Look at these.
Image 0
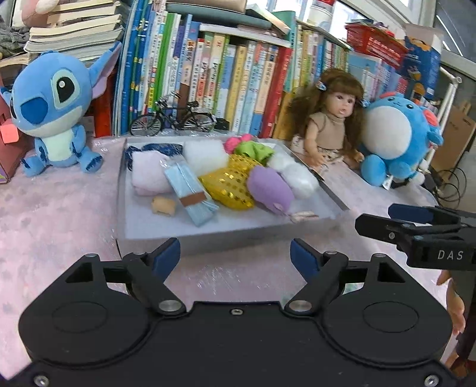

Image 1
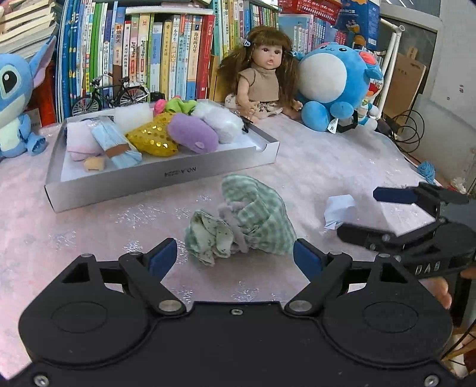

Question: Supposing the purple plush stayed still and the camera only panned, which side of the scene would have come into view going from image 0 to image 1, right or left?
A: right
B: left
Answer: A

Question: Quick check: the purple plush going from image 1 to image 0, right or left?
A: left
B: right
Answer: B

